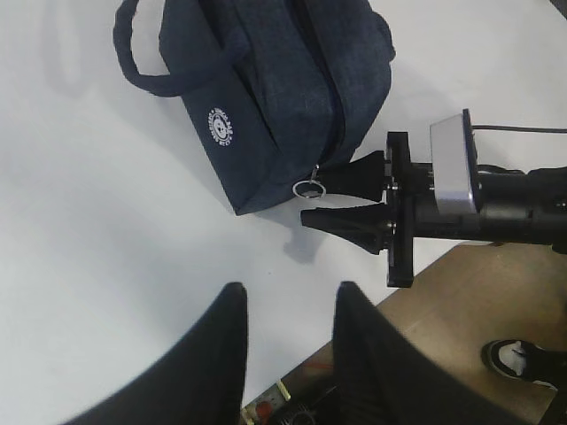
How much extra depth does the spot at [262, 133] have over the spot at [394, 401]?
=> Approx. 26.3 cm
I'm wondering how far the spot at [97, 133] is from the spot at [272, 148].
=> Approx. 21.3 cm
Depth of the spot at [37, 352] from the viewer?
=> Approx. 35.9 cm
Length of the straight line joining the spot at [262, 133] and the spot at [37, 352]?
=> Approx. 25.7 cm
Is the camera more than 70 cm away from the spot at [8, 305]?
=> No
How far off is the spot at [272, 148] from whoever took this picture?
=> Approx. 33.2 cm
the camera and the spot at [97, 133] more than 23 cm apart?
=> Yes
